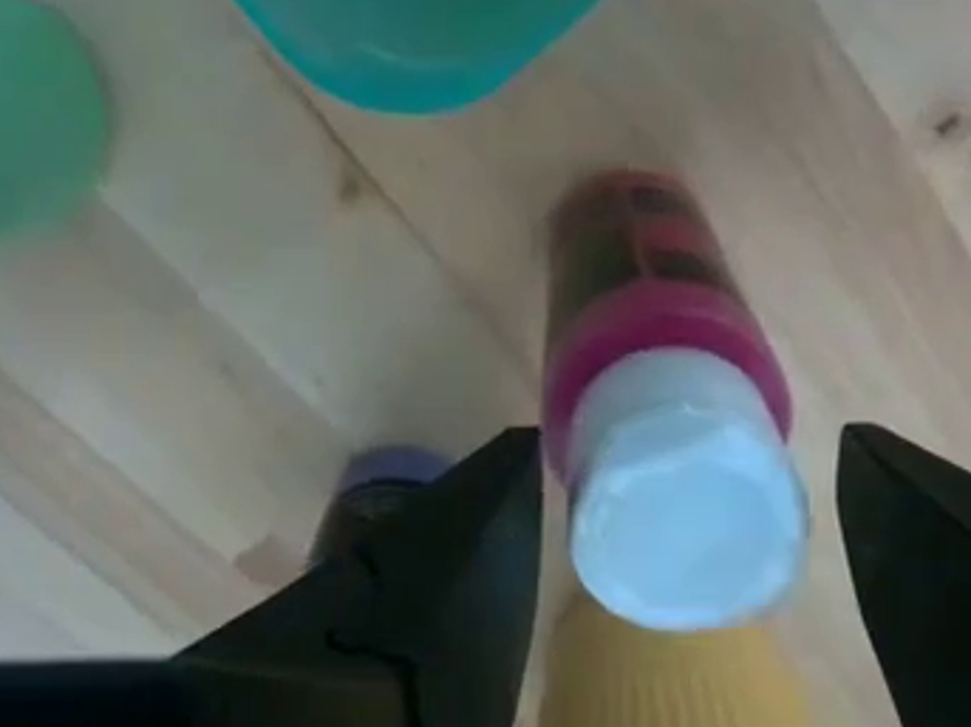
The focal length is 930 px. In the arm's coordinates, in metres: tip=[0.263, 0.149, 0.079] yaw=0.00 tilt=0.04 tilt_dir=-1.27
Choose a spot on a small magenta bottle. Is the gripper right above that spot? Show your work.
Small magenta bottle: at (669, 403)
Where the gripper would land: (713, 471)
Error right in the picture ≈ -0.006 m
Error up in the picture ≈ 0.011 m
Picture right, in the arm's axes = (cos(yaw), sin(yaw)) = (cos(0.00), sin(0.00)) = (1.000, 0.000)
Picture up, in the arm's axes = (-sin(yaw), cos(yaw)) = (0.000, 1.000)
Move = error right × picture right + error up × picture up = -0.006 × (1.000, 0.000) + 0.011 × (0.000, 1.000) = (-0.006, 0.011) m
New position = tip + move = (0.263, 0.149) + (-0.006, 0.011) = (0.257, 0.160) m
Length of the move = √((-0.006)² + 0.011²) = 0.013 m
Lined up (within 0.02 m)? 0.013 < 0.02, so yes
